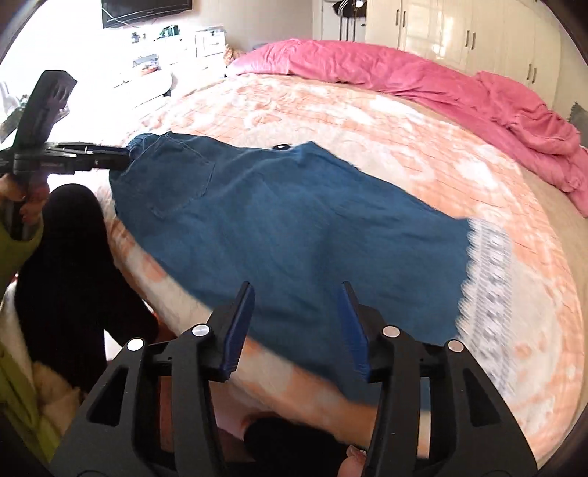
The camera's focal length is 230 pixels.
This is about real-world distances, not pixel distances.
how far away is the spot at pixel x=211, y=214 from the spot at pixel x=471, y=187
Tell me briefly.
That's roughly 39.1 cm.
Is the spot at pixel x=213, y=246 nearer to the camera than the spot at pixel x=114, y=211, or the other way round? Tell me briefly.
The closer one is the spot at pixel x=213, y=246.
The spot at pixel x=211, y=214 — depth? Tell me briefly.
Looks like 22.6 cm.
